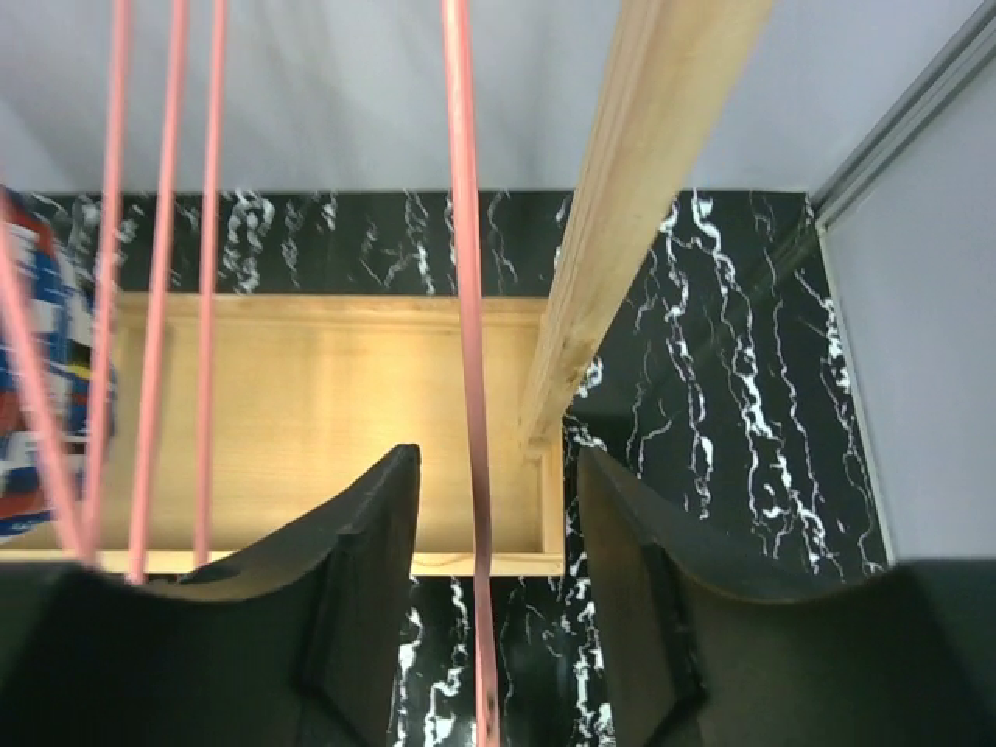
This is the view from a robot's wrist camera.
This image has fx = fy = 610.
Q: Please say whether the cloth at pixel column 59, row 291 lies to the right of the robot's hand.
A: No.
Q: What's the z-distance of the cloth from the camera?
A: 423 mm.
